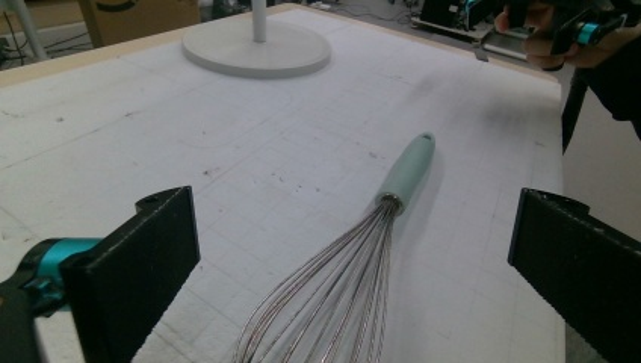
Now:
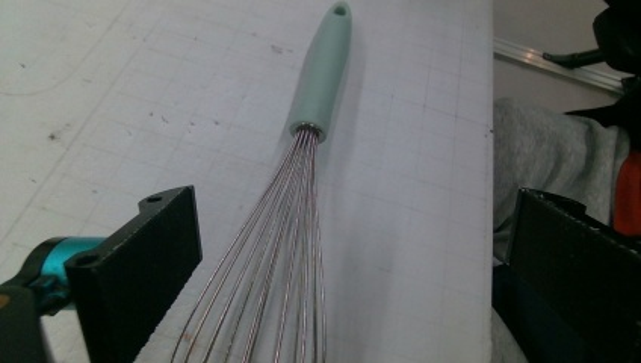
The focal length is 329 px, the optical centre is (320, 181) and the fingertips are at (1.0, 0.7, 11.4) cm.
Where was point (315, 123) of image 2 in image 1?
[398, 196]
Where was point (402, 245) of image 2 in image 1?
[464, 320]
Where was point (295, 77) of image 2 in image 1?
[384, 174]
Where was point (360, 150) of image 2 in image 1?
[431, 234]
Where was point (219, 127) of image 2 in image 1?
[319, 193]
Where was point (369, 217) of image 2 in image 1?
[433, 286]
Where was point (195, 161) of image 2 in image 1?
[296, 209]
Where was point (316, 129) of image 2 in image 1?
[398, 201]
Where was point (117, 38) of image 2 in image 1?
[264, 129]
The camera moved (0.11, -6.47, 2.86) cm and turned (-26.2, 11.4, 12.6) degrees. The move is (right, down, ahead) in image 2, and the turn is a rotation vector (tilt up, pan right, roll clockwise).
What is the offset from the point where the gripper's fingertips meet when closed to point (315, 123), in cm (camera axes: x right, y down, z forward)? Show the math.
In image 1: (398, 196)
Lens distortion: small
With the camera's turn undone = (398, 196) rotated by (26.2, -11.4, -12.6) degrees = (319, 28)
Shift in y = 28 - 123 = -95 px
Pixels from centre = 28 - 181 = -153 px
Depth = (focal length * move down - pixels from centre * move ahead) / shift = (329 * (-6.47) - (-153) * 2.86) / (-95) = (-2128.63 - (-437.58)) / (-95) = -1691.05 / (-95) = 17.8 cm
Right of the camera = (x - centre x) * depth / focal length = (315 - 320) * 17.8 / 329 = -0.3 cm
Down from the camera = (y - centre y) * depth / focal length = (123 - 181) * 17.8 / 329 = -3.1 cm
From the fingertips = (right, down, depth) - fingertips = (-0.3, -3.1, 17.8) - (1.0, 0.7, 11.4) = (-1.3, -3.8, 6.4) cm
Would the fingertips close on that exact spot? no
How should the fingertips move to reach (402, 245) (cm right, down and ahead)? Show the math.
In image 1: (464, 320)
Lens distortion: small
With the camera's turn undone = (464, 320) rotated by (26.2, -11.4, -12.6) degrees = (393, 136)
Shift in y = 136 - 245 = -109 px
Pixels from centre = 136 - 181 = -45 px
Depth = (focal length * move down - pixels from centre * move ahead) / shift = (329 * (-6.47) - (-45) * 2.86) / (-109) = (-2128.63 - (-128.7)) / (-109) = -1999.93 / (-109) = 18.3 cm
Right of the camera = (x - centre x) * depth / focal length = (402 - 320) * 18.3 / 329 = 4.6 cm
Down from the camera = (y - centre y) * depth / focal length = (245 - 181) * 18.3 / 329 = 3.6 cm
From the fingertips = (right, down, depth) - fingertips = (4.6, 3.6, 18.3) - (1.0, 0.7, 11.4) = (3.6, 2.9, 6.9) cm
Would the fingertips close on that exact spot? no
